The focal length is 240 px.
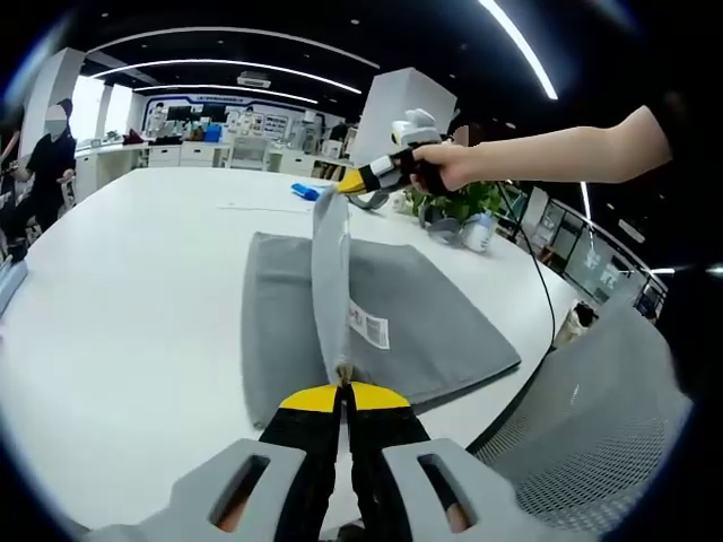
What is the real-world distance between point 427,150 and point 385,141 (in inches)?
132.00

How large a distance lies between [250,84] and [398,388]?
6805mm

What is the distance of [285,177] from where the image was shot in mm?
954

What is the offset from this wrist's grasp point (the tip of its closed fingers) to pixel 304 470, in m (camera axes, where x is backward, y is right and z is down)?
(0.075, -0.011, 0.004)

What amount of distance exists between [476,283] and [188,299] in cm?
54.4

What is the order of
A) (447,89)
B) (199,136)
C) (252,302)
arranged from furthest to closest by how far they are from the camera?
(447,89) → (199,136) → (252,302)

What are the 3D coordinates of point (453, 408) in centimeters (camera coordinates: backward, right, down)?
(-19.2, 9.8, 13.0)

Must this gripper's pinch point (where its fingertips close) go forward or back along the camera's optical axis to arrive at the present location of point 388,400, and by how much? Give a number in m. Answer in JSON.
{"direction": "back", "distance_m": 0.035}

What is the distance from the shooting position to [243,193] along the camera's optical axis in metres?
0.596

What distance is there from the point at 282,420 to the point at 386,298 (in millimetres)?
266

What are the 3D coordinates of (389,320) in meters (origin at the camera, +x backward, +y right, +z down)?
(-0.289, 0.045, 0.055)

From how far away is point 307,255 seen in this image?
37.3 centimetres

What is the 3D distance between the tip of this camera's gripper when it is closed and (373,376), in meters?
0.094

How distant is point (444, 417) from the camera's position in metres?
0.181

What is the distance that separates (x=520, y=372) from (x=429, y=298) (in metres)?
0.189

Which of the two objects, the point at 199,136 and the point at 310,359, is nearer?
the point at 310,359

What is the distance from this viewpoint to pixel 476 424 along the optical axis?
0.178 meters

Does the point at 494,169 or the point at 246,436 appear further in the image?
the point at 494,169

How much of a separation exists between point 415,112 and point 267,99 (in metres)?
6.483

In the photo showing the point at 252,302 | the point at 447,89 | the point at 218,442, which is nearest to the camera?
the point at 218,442

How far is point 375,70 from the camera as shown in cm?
320.9

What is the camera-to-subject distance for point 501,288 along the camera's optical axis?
1.745 ft

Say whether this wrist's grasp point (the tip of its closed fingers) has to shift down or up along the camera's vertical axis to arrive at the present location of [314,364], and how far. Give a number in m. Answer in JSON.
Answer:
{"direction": "down", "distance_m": 0.028}

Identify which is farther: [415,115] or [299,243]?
[299,243]

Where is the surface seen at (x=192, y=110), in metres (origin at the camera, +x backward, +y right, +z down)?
(-3.615, -3.746, -3.863)

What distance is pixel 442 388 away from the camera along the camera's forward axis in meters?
0.211

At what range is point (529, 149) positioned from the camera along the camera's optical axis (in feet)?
0.670
